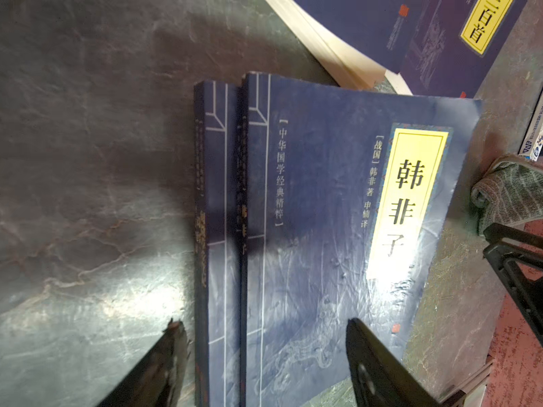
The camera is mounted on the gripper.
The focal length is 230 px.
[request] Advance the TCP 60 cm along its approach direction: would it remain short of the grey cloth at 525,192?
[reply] no
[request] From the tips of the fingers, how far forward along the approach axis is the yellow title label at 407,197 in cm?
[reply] Approx. 5.9 cm.
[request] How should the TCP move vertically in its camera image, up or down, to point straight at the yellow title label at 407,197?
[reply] Camera frame says up.
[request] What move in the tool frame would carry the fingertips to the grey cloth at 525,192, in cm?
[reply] Shift 36.8 cm right, 4.7 cm down and 23.3 cm forward.
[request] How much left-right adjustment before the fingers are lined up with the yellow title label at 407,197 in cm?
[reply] Approximately 8.3 cm right.
